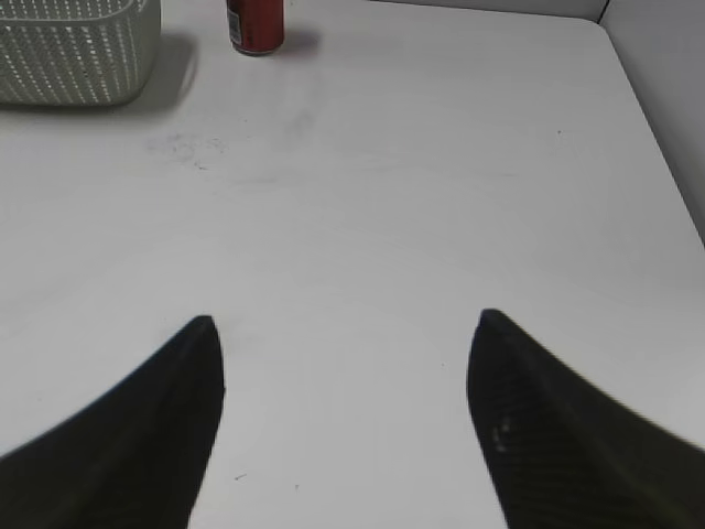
To get my fingers lined up with the basket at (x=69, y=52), which way and how far do I move sideways?

171 mm to the left

Along the gripper's forward direction, how far do the fingertips have left to the basket?

269 mm

